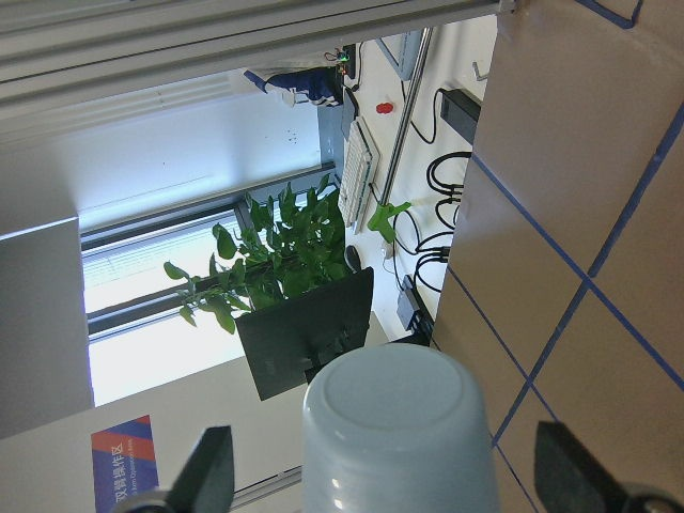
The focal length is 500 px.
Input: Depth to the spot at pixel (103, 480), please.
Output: around 239.4 cm
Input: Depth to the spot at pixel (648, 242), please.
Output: around 44.8 cm
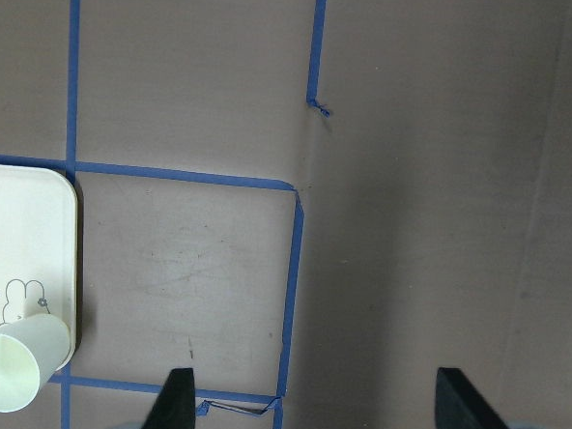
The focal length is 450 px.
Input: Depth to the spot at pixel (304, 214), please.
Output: around 46.6 cm
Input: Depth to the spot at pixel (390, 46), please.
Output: around 44.2 cm
